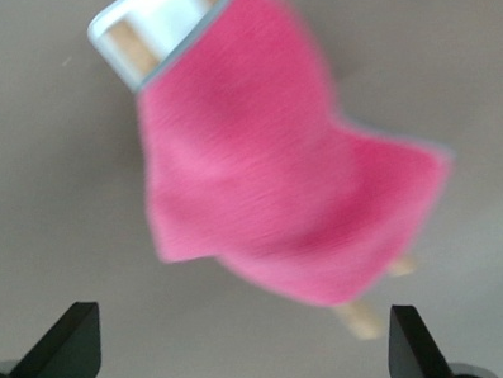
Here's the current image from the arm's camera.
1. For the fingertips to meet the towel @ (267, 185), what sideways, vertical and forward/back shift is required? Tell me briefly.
0 centimeters right, 3 centimeters up and 9 centimeters forward to get there.
